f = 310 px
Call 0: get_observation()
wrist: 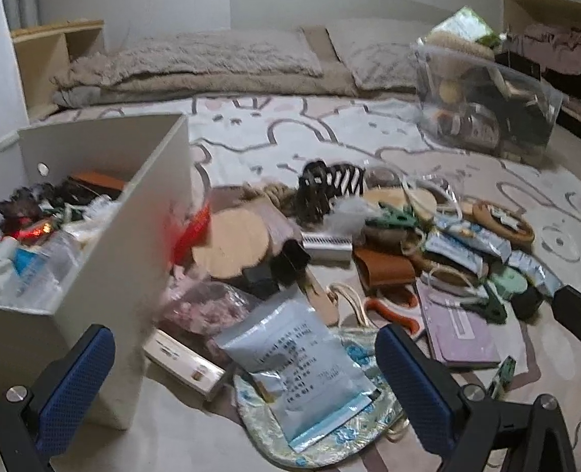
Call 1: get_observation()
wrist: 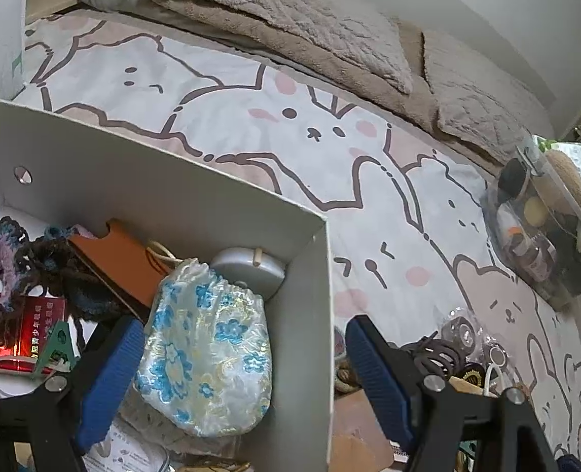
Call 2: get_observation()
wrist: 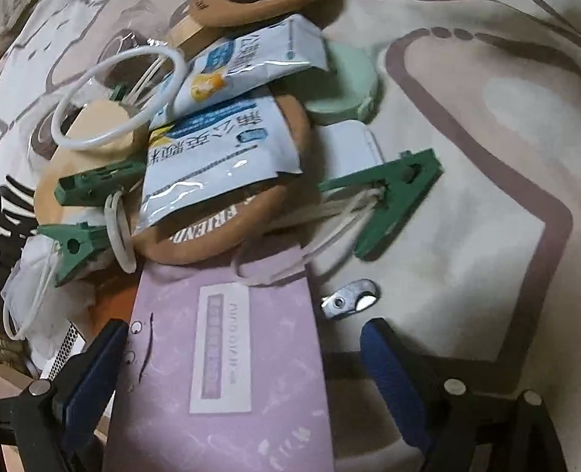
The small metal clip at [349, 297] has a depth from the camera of 11 centimetres.
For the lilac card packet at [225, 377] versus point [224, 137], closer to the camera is the lilac card packet at [225, 377].
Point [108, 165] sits 12 centimetres from the camera.
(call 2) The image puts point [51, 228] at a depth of 11 centimetres.
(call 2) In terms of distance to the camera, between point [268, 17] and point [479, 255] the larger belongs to point [268, 17].
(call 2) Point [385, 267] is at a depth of 11 centimetres.
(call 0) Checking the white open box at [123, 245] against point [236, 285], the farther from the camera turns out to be point [236, 285].
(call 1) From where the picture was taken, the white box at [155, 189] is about 19 centimetres away.
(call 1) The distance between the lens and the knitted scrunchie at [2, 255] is 14 centimetres.
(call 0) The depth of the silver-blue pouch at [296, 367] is 18 centimetres.
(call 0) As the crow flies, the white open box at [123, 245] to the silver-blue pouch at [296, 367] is 12 centimetres.
